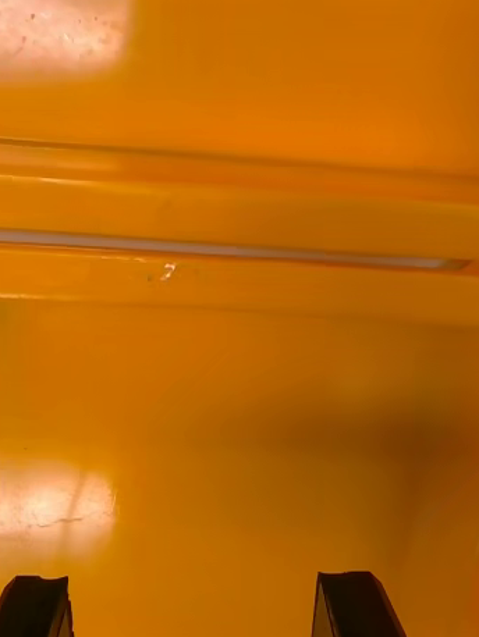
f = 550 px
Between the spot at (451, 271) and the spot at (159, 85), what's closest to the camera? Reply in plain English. The spot at (451, 271), by the look of it.
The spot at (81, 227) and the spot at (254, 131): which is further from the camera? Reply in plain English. It would be the spot at (254, 131).
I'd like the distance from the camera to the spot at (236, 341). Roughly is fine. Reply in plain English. Close to 22 cm.
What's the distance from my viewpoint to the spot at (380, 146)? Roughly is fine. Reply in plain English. Approximately 21 cm.
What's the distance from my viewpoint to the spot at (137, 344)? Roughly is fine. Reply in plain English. The depth is 22 cm.
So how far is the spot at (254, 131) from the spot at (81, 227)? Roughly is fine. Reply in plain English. About 9 cm apart.
